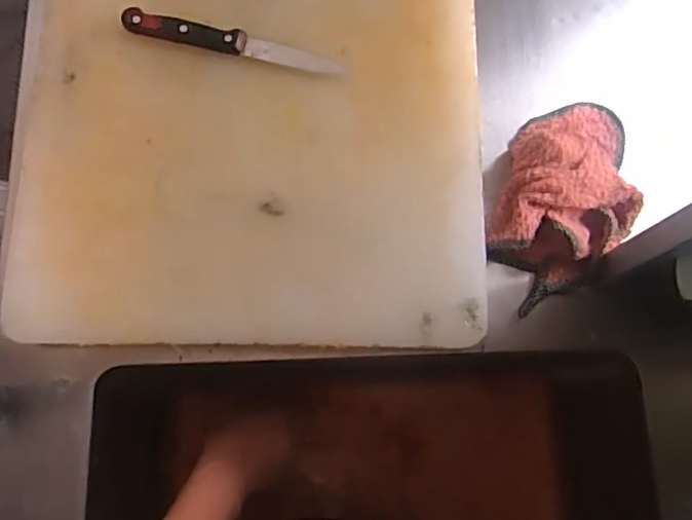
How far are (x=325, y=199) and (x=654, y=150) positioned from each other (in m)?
0.311

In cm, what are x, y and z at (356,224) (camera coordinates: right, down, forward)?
(0.8, -2.6, 43.5)

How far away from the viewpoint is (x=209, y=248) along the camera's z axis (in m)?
0.430

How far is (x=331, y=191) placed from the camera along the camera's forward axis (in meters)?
0.440

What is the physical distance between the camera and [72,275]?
423 millimetres

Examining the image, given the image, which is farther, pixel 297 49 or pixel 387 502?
pixel 387 502

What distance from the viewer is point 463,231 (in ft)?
1.439

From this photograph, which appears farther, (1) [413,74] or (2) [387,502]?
(2) [387,502]

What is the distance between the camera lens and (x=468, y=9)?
48.2 centimetres

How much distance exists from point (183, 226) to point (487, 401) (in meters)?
0.354

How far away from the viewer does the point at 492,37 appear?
50.4 centimetres

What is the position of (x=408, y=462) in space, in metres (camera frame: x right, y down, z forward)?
(0.063, 0.206, 0.602)

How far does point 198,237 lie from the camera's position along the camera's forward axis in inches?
17.01

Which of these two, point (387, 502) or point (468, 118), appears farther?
point (387, 502)

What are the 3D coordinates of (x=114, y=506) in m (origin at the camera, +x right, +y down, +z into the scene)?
(-0.172, 0.183, 0.442)

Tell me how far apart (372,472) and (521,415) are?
0.161m

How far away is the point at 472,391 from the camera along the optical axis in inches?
23.86

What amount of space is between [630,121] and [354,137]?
0.840 feet

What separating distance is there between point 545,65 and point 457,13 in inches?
3.48

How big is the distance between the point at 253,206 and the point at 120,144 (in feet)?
0.378

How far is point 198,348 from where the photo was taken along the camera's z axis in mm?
439
